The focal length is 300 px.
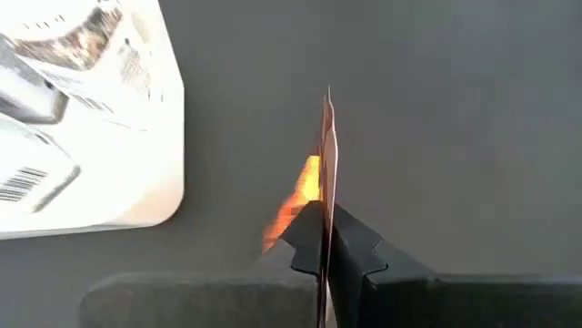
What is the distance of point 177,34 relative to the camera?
9.27 inches

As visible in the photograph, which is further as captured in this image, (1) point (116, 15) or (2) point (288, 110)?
(2) point (288, 110)

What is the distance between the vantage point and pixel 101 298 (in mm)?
34

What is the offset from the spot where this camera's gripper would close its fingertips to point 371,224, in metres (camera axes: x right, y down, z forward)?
(0.044, 0.021, 0.096)

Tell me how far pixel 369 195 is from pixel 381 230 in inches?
0.99

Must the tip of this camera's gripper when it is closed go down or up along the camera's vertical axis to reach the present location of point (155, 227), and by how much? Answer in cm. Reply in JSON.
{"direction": "down", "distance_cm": 2.1}

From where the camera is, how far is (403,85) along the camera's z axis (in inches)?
9.38

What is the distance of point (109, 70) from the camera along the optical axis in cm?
14.7

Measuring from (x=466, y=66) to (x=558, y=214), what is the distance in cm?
13.5

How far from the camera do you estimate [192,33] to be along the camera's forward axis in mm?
237

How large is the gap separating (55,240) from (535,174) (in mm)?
344

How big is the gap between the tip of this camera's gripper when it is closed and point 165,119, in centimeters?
10.3

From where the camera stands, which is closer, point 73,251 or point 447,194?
point 73,251

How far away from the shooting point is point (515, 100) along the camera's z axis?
242 mm

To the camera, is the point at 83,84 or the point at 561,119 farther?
the point at 561,119

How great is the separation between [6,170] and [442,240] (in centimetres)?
26.1

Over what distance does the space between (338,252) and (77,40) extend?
142 millimetres

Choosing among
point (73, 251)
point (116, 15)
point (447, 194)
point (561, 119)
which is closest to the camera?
point (116, 15)

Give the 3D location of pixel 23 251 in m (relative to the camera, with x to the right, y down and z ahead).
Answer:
(-0.172, 0.053, 0.185)

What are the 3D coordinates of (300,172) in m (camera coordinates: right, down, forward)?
(0.005, 0.004, 0.212)

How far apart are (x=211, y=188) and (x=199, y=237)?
3.4 cm

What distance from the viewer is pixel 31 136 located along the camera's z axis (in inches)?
6.00

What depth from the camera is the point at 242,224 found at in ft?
0.654

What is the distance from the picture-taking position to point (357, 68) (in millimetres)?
239

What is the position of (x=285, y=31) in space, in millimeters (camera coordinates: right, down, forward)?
(-7, -112, 244)

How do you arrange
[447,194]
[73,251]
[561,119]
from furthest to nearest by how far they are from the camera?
[561,119]
[447,194]
[73,251]

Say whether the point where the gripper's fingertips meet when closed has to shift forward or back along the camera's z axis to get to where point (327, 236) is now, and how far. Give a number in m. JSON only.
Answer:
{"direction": "back", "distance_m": 0.025}
